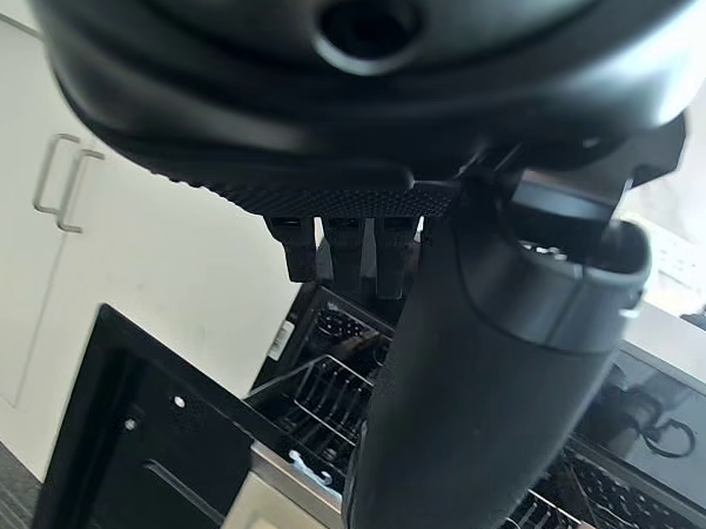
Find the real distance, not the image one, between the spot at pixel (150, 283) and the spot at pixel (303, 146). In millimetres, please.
roughly 590 mm
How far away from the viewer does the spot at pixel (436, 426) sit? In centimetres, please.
roughly 7.0 cm
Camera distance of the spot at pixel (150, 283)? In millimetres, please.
roughly 559 mm
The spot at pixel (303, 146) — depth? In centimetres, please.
roughly 5.2 cm
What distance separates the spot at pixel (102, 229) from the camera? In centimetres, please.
roughly 59.1 cm
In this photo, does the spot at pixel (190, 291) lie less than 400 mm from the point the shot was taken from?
no
